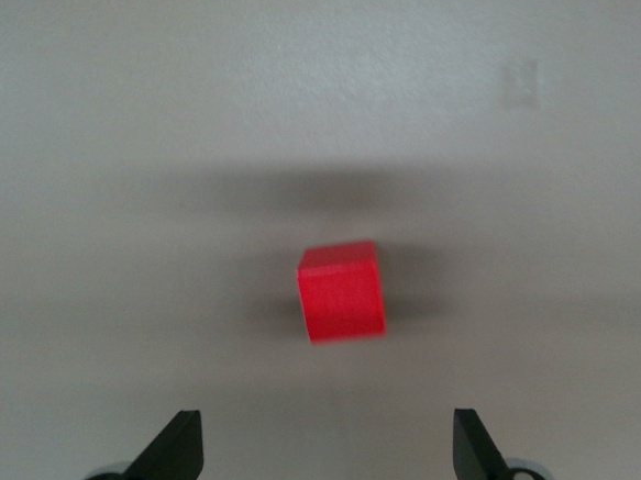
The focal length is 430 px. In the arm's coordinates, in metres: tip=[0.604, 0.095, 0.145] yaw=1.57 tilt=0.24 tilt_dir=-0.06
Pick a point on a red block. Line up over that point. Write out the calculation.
Red block: pixel (338, 275)
Spot straight below the gripper: (339, 310)
Error right in the image ≈ 0.000 m
Error up in the image ≈ 0.022 m
Image right, in the arm's axes = (cos(yaw), sin(yaw)) = (cos(1.57), sin(1.57)) = (0.001, 1.000)
Image up, in the arm's axes = (-sin(yaw), cos(yaw)) = (-1.000, 0.001)
Move = error right · image right + error up · image up = 0.000 · (0.001, 1.000) + 0.022 · (-1.000, 0.001) = (-0.022, 0.000) m
Goal = tip + move = (0.604, 0.095) + (-0.022, 0.000) = (0.582, 0.095) m
Distance to move = √((-0.022)² + 0.000²) = 0.022 m
Lined up before the move (within 0.02 m)? 0.022 ≥ 0.02, so no
